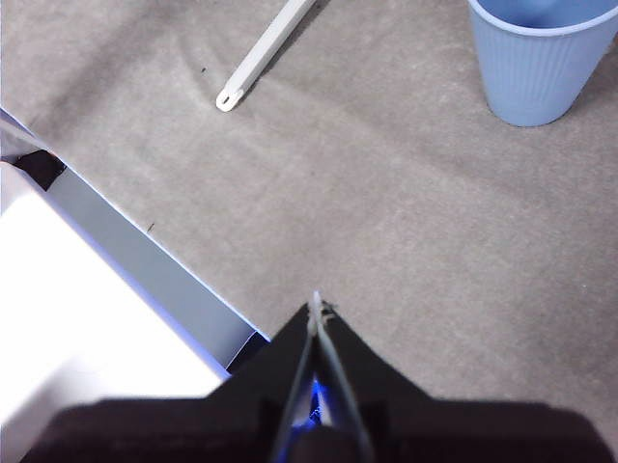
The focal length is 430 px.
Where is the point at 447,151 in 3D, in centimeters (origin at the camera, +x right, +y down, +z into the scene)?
(9.3, -5.6, 30.9)

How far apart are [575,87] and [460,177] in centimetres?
8.4

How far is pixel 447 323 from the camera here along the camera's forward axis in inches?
10.87

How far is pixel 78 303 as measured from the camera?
37.8cm

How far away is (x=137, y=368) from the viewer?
0.34 m

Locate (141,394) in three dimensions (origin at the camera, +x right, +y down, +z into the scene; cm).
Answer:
(-13.3, 12.5, 33.3)

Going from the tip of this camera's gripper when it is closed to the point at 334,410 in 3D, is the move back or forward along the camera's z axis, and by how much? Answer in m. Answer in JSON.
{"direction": "back", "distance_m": 0.037}

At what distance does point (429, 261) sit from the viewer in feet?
0.95

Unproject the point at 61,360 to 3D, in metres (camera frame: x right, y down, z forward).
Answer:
(-0.214, 0.109, 0.366)

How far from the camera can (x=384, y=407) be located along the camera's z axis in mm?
62

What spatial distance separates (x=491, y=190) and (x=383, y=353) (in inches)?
5.11

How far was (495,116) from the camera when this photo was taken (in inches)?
12.03

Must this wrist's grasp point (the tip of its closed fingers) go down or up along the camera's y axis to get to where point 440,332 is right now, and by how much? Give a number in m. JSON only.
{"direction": "down", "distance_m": 0.039}

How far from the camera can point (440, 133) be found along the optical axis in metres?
0.32

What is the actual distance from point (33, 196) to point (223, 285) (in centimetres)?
24.6

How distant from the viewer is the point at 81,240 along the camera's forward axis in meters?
0.40

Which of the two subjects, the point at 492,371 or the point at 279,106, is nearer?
the point at 492,371

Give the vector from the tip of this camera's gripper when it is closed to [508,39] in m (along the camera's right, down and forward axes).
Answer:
(0.095, -0.120, 0.082)

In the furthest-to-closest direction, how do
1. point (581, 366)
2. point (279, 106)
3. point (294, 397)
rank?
point (279, 106) > point (581, 366) > point (294, 397)

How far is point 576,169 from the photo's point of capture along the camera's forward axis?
0.913ft

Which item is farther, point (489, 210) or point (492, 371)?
point (489, 210)

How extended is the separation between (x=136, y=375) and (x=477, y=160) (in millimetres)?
300

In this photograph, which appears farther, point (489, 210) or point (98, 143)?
point (98, 143)

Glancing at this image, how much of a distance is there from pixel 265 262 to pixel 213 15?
26.1 centimetres

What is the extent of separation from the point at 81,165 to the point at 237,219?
0.616ft

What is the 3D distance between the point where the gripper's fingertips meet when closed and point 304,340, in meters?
0.03

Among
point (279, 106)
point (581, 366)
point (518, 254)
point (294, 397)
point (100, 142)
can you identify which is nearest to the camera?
point (294, 397)
